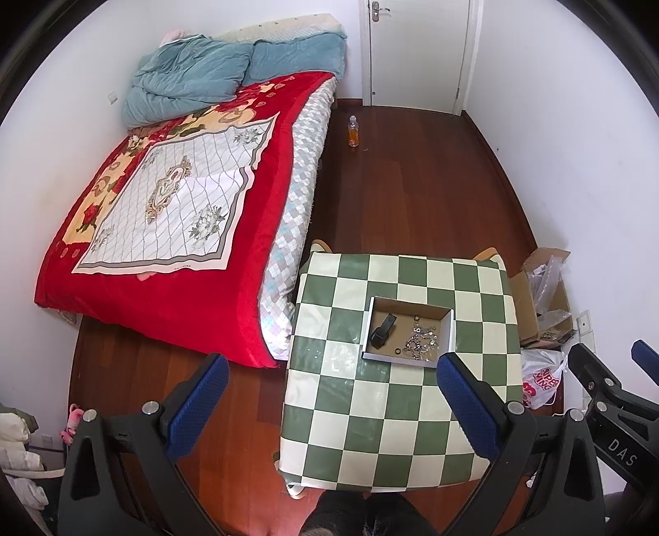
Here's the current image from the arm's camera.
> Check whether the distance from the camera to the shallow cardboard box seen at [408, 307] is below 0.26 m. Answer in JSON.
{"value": false}
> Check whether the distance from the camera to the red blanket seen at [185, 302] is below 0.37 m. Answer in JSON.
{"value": false}
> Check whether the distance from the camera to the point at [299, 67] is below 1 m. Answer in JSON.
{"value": false}
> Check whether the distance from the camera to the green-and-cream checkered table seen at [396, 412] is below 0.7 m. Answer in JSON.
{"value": true}
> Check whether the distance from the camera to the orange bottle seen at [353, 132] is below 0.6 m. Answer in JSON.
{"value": false}
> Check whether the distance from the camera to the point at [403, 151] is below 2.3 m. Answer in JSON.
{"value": true}
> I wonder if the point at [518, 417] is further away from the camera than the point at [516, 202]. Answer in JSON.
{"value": false}
